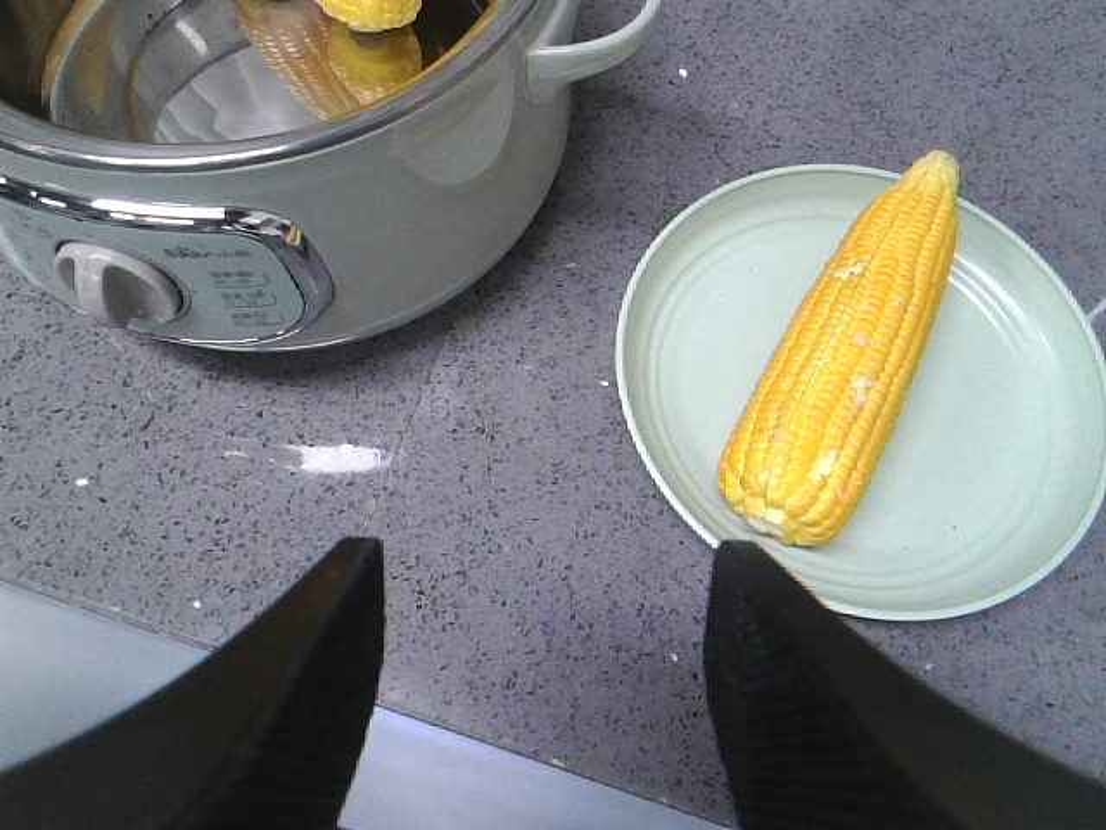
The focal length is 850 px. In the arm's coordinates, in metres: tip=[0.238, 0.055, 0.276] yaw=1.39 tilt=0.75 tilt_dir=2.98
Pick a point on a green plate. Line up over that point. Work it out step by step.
Green plate: pixel (989, 483)
Where the gripper would land: (547, 680)
Offset right in the picture ~ 0.176 m
Offset up in the picture ~ 0.078 m
Picture right, in the arm's axes = (cos(yaw), sin(yaw)) = (cos(1.39), sin(1.39)) = (0.180, 0.984)
Picture up, in the arm's axes = (-sin(yaw), cos(yaw)) = (-0.984, 0.180)
Move = offset right * picture right + offset up * picture up = 0.176 * (0.180, 0.984) + 0.078 * (-0.984, 0.180) = (-0.045, 0.187) m
New position = tip + move = (0.238, 0.055) + (-0.045, 0.187) = (0.193, 0.242) m
Distance to move = sqrt((-0.045)**2 + 0.187**2) = 0.192 m
Lined up to begin with (within 0.02 m)? 0.192 >= 0.02, so no
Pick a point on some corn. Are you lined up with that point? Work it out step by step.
Corn: pixel (819, 415)
Where the gripper would land: (547, 680)
Offset right in the picture ~ 0.097 m
Offset up in the picture ~ 0.091 m
Picture right, in the arm's axes = (cos(yaw), sin(yaw)) = (cos(1.39), sin(1.39)) = (0.180, 0.984)
Picture up, in the arm's axes = (-sin(yaw), cos(yaw)) = (-0.984, 0.180)
Move = offset right * picture right + offset up * picture up = 0.097 * (0.180, 0.984) + 0.091 * (-0.984, 0.180) = (-0.072, 0.112) m
New position = tip + move = (0.238, 0.055) + (-0.072, 0.112) = (0.166, 0.167) m
Distance to move = sqrt((-0.072)**2 + 0.112**2) = 0.133 m
Lined up (within 0.02 m)? 0.133 >= 0.02, so no
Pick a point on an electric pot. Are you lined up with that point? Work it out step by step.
Electric pot: pixel (194, 206)
Where the gripper would land: (547, 680)
Offset right in the picture ~ -0.109 m
Offset up in the picture ~ 0.129 m
Picture right, in the arm's axes = (cos(yaw), sin(yaw)) = (cos(1.39), sin(1.39)) = (0.180, 0.984)
Picture up, in the arm's axes = (-sin(yaw), cos(yaw)) = (-0.984, 0.180)
Move = offset right * picture right + offset up * picture up = -0.109 * (0.180, 0.984) + 0.129 * (-0.984, 0.180) = (-0.147, -0.084) m
New position = tip + move = (0.238, 0.055) + (-0.147, -0.084) = (0.091, -0.029) m
Distance to move = sqrt((-0.147)**2 + (-0.084)**2) = 0.169 m
Lined up (within 0.02 m)? 0.169 >= 0.02, so no
